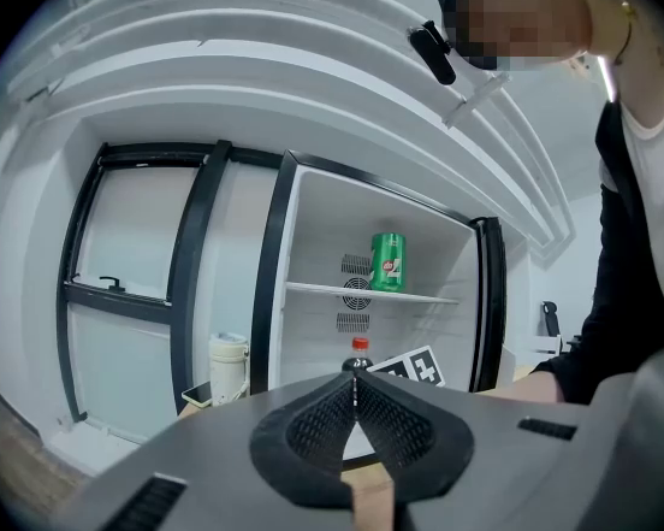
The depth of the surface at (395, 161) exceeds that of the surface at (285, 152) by 65.3cm.
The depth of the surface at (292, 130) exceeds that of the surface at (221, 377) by 46.3cm.
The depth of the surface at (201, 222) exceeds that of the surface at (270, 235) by 53.6cm.
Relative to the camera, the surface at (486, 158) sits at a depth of 87.3cm.
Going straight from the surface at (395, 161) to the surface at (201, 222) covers 101.3cm.
